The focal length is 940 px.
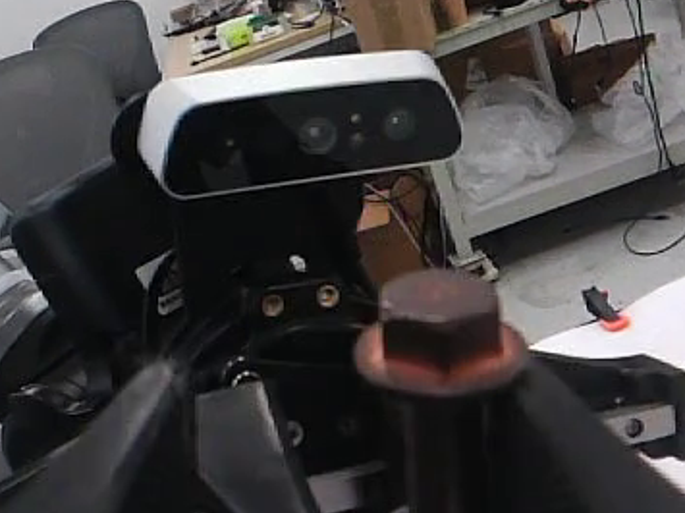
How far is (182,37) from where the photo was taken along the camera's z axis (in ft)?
11.20

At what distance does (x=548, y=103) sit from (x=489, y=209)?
37.4 centimetres

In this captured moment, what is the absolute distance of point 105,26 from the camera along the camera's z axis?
3400 mm

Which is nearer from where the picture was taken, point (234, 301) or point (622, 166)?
point (234, 301)

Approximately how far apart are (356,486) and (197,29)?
347.1 centimetres

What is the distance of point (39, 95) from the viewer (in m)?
2.29

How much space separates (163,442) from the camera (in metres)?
0.11

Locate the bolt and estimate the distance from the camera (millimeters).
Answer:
[438, 355], 106 millimeters

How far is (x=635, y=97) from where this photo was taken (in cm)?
243.2

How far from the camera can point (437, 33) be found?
2.17m

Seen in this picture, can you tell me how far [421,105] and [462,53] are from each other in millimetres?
2402

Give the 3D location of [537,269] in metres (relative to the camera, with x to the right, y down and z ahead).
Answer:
(0.494, 0.031, 2.415)

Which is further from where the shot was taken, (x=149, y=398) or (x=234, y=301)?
(x=234, y=301)

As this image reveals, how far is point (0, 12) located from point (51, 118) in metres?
1.62

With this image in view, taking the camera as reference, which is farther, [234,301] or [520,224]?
[520,224]

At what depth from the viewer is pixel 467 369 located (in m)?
0.11

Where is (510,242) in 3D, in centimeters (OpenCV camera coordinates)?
(46.0, -4.1, 260.4)

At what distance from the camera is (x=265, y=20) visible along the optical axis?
294.1cm
